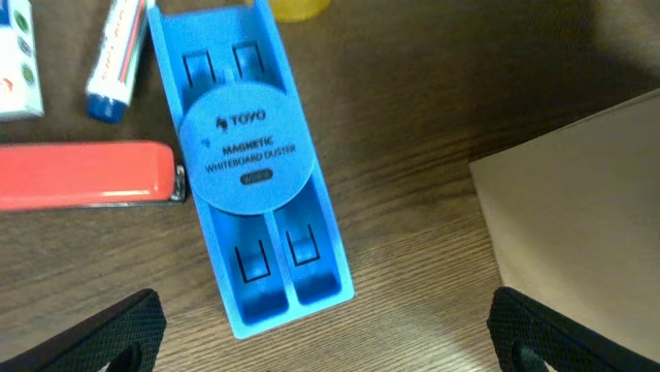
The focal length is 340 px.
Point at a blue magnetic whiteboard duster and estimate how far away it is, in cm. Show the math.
Position in the image: (253, 166)
Edge pixels: (188, 174), (311, 138)
Size in pixels = sqrt((311 - 188)**2 + (174 - 138)**2) = 128 px
Actual size ~ 5.0 cm
Depth = focal length * actual size / size in pixels = 340 * 5.0 / 128 = 13.3 cm
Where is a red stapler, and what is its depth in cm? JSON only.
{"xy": [88, 176], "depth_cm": 11.1}
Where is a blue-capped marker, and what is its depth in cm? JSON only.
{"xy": [119, 56], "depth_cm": 14.0}
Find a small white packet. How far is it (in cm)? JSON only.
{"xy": [19, 56], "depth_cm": 13.3}
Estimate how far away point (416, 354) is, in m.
0.16
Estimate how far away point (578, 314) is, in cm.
13.6
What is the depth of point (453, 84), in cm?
18.6
